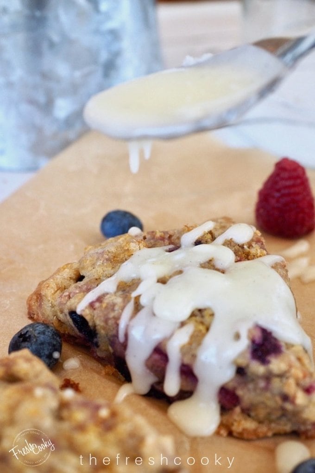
The distance between the camera and the blueberry @ <39, 341> comes out to 222 millimeters.
From where the picture was taken, pixel <203, 287> is about 216 millimeters away.
In the real scene, pixel <179, 131> and the blueberry @ <39, 341> are separated by 72 millimeters, point to point.
The scene depth at pixel <159, 99> is 227 millimeters.
The direct distance between pixel <146, 271> and pixel <159, 99> works out to 51 millimeters.
Pixel <179, 131> has a depth from the camera of 219 millimeters.
Judging by eye, pixel <146, 271> is 227 millimeters from the camera.
